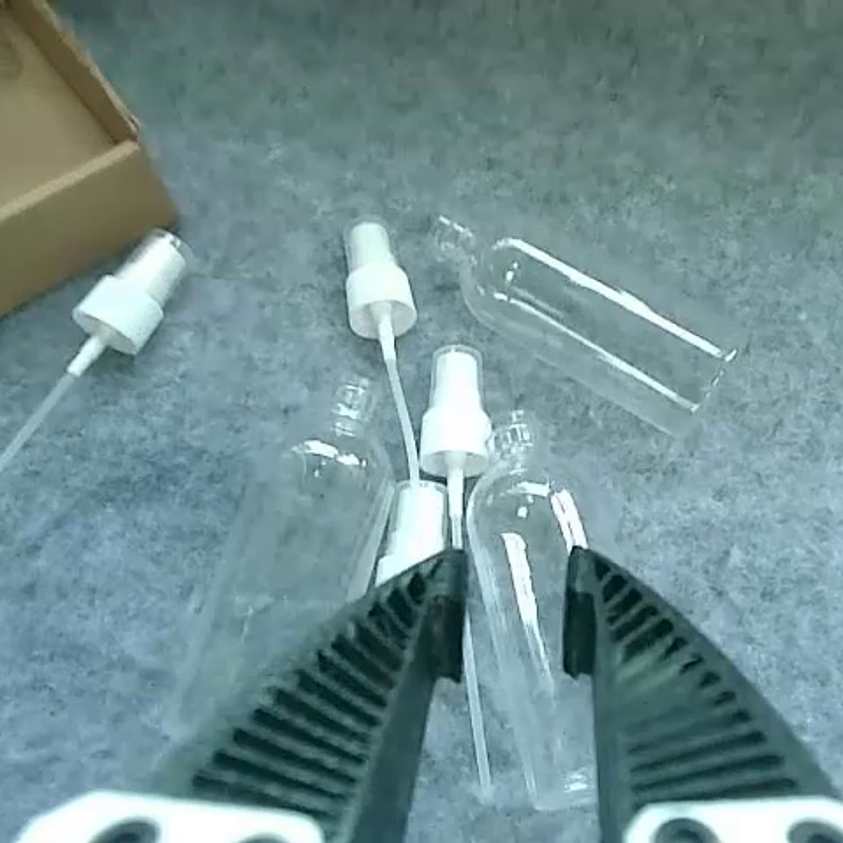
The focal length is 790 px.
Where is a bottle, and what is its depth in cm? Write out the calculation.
Pixel: (528, 509)
Opposite edges: (524, 779), (541, 438)
Size in pixels = sqrt((541 - 524)**2 + (779 - 438)**2) = 341 px
Actual size ~ 10.6 cm
Distance = focal length * actual size / size in pixels = 790 * 10.6 / 341 = 24.6 cm
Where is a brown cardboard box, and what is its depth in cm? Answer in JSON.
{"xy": [32, 227], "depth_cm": 25.5}
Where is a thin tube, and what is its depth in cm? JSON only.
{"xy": [67, 382], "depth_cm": 25.8}
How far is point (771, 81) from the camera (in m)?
0.34
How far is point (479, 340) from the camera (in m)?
0.28
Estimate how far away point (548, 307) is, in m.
0.29
